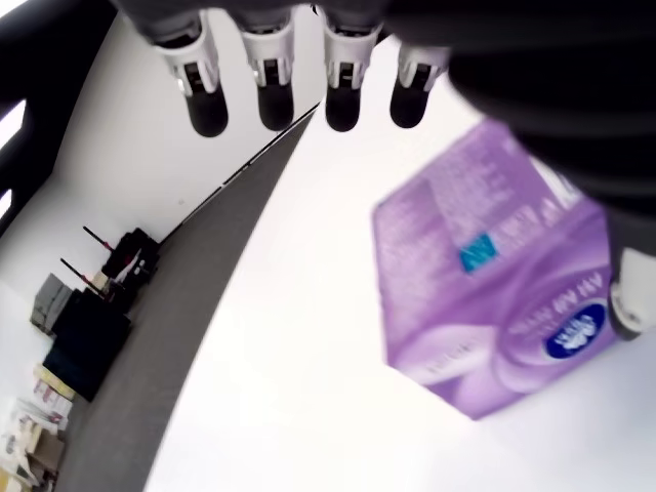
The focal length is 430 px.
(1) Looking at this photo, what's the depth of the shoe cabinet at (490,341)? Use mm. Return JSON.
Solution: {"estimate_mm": null}
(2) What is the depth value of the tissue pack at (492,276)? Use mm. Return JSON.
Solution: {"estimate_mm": 128}
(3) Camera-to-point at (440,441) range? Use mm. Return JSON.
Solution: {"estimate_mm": 186}
